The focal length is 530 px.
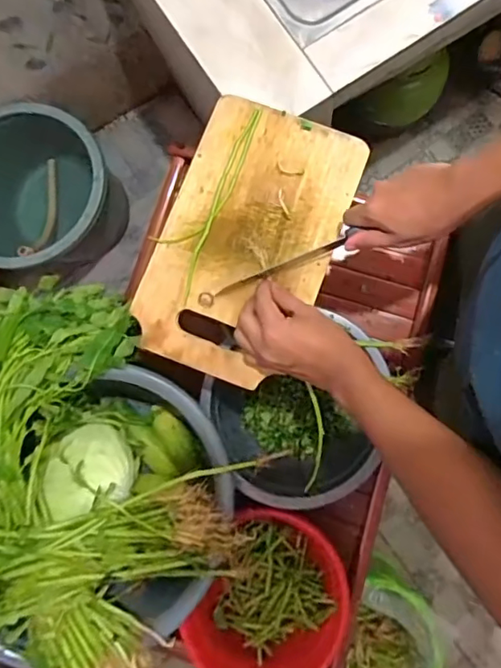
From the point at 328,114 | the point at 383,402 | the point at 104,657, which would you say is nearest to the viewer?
the point at 383,402

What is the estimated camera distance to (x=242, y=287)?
56.9 cm

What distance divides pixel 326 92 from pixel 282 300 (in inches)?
13.07

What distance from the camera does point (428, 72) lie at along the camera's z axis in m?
1.10

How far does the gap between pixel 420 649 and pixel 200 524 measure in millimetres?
720

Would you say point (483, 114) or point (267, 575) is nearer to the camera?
point (267, 575)

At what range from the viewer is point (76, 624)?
63.2 cm

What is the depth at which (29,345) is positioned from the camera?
635 mm

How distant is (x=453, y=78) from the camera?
1.26 metres

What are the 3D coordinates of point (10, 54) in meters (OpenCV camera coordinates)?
(-0.452, -0.534, 0.986)

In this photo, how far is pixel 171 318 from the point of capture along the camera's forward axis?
23.14 inches

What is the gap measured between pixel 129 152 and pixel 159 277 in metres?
0.95

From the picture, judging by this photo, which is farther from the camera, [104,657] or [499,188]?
[104,657]

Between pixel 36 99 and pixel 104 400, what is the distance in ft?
2.45

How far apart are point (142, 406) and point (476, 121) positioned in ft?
3.60

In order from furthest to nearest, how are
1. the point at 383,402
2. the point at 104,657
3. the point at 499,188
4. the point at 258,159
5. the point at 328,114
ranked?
1. the point at 328,114
2. the point at 104,657
3. the point at 258,159
4. the point at 383,402
5. the point at 499,188

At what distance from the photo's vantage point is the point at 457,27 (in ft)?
2.28

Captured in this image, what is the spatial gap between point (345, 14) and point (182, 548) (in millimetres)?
703

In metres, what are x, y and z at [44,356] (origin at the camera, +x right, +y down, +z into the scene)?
(-0.220, 0.016, 0.631)

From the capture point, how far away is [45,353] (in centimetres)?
63.1

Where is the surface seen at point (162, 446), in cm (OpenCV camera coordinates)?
(-10.8, 13.3, 74.6)

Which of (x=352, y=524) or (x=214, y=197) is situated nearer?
(x=214, y=197)

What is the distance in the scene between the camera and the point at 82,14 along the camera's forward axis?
3.154ft
